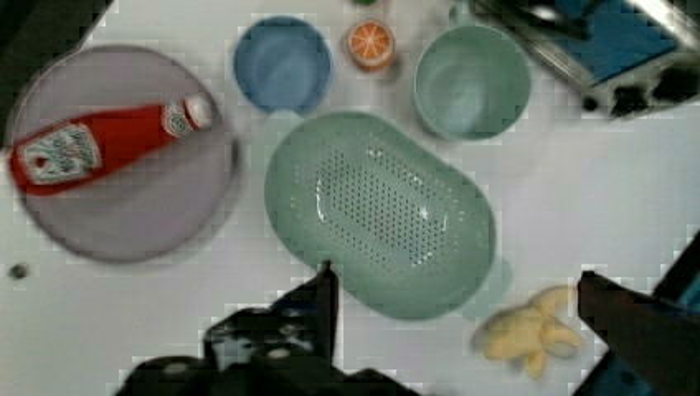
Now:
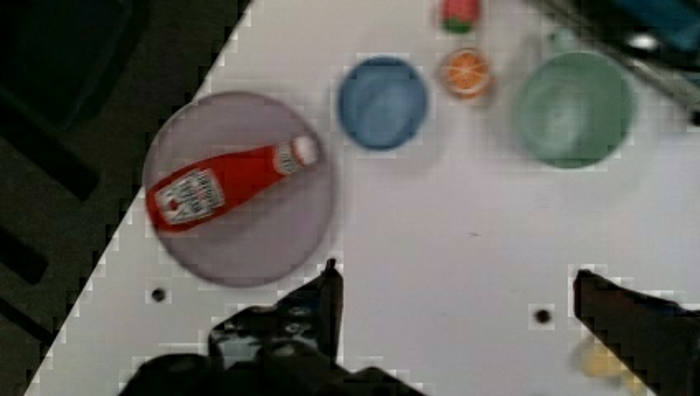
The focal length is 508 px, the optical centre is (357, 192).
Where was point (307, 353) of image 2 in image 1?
on the gripper
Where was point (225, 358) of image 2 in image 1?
on the gripper
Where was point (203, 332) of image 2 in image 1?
hidden
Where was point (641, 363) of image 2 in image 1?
on the gripper
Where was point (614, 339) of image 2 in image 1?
on the gripper
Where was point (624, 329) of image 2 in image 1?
on the gripper
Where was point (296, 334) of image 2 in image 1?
on the gripper
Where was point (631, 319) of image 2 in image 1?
on the gripper
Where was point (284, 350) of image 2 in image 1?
on the gripper
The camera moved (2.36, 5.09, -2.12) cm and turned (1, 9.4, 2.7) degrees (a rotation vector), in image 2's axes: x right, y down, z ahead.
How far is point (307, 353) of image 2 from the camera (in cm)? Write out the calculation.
In image 1: it moves with the camera, so can't triangulate
Estimated depth ≈ 10.2 cm
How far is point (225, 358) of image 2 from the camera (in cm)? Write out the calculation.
In image 1: it moves with the camera, so can't triangulate
Estimated depth ≈ 10.3 cm
